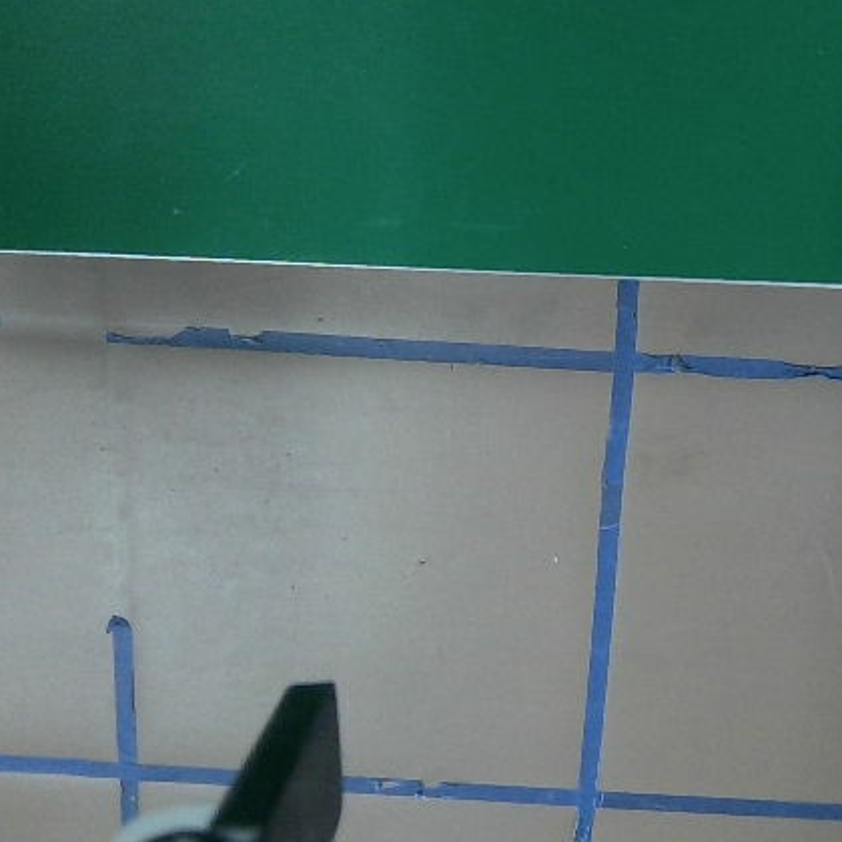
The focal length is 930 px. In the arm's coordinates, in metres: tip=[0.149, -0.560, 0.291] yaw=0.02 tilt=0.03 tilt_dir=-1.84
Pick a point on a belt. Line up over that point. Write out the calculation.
Belt: at (544, 61)
Where the gripper would land: (578, 394)
Offset right in the image ≈ -0.011 m
Offset up in the image ≈ 0.142 m
Image right, in the arm's axes = (cos(yaw), sin(yaw)) = (cos(0.02), sin(0.02)) = (1.000, 0.020)
Image up, in the arm's axes = (-sin(yaw), cos(yaw)) = (-0.020, 1.000)
Move = offset right · image right + offset up · image up = -0.011 · (1.000, 0.020) + 0.142 · (-0.020, 1.000) = (-0.014, 0.142) m
New position = tip + move = (0.149, -0.560) + (-0.014, 0.142) = (0.135, -0.418) m
Length of the move = √((-0.014)² + 0.142²) = 0.143 m
Lined up already (within 0.02 m)? 0.143 ≥ 0.02, so no
